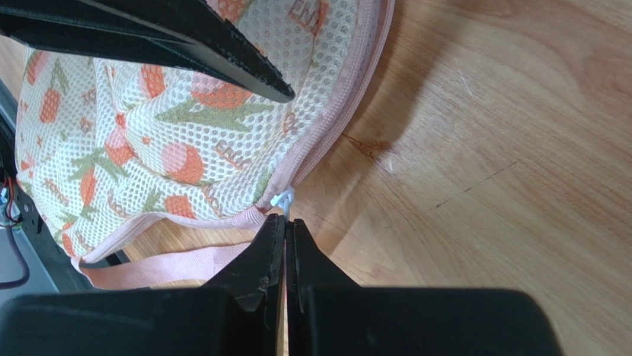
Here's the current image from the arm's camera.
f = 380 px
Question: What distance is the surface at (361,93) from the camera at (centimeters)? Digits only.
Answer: 14

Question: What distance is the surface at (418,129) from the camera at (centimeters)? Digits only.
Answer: 14

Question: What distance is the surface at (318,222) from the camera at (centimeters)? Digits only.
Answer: 18

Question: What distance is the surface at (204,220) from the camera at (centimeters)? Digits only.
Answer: 16

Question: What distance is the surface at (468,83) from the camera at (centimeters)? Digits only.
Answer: 13

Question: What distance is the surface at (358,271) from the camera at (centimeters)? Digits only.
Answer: 17

